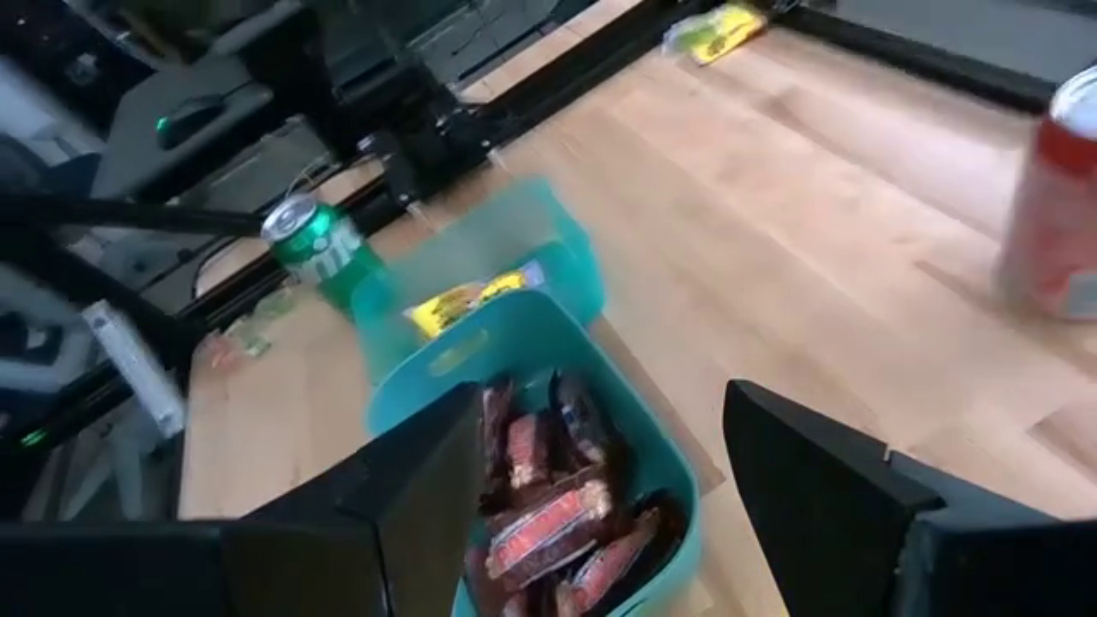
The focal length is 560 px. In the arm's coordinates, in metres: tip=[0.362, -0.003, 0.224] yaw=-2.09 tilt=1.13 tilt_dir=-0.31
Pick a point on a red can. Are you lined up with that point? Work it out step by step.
Red can: pixel (1049, 251)
Spot straight below the gripper: below the picture
Error right in the picture ≈ 0.174 m
Error up in the picture ≈ 0.142 m
Picture right, in the arm's axes = (cos(yaw), sin(yaw)) = (cos(-2.09), sin(-2.09)) = (-0.496, -0.868)
Picture up, in the arm's axes = (-sin(yaw), cos(yaw)) = (0.868, -0.496)
Move = error right · picture right + error up · picture up = 0.174 · (-0.496, -0.868) + 0.142 · (0.868, -0.496) = (0.037, -0.221) m
New position = tip + move = (0.362, -0.003) + (0.037, -0.221) = (0.399, -0.224) m
Distance to move = √(0.037² + (-0.221)²) = 0.224 m
Lined up (within 0.02 m)? 0.224 ≥ 0.02, so no
